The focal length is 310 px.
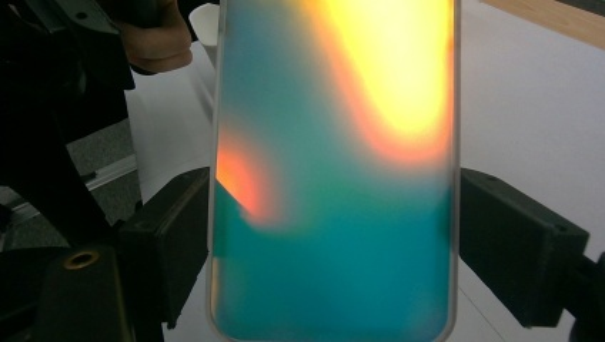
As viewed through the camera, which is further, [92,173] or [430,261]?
[92,173]

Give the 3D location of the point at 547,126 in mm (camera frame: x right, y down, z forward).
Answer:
(227, -41, 284)

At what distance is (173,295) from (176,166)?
0.956 ft

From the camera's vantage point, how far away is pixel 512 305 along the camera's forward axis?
0.236 feet

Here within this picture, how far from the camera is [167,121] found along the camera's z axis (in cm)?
38.2

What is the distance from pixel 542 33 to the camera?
1.205 ft

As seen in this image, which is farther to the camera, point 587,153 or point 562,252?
point 587,153

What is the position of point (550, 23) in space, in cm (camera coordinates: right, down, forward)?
(32.4, -19.2, 40.2)

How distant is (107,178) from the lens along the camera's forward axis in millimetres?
1340

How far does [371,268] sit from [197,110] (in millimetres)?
353

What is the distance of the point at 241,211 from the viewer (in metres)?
0.081

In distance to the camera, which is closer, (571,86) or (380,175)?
(380,175)

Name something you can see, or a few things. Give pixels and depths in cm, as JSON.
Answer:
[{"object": "case", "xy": [336, 177], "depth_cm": 8.1}]

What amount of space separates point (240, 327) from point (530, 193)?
0.260 meters

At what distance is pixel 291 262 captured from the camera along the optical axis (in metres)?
0.081

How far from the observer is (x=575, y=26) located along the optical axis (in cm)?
38.9

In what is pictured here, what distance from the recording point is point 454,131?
84 millimetres

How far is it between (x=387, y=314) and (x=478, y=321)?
0.532ft
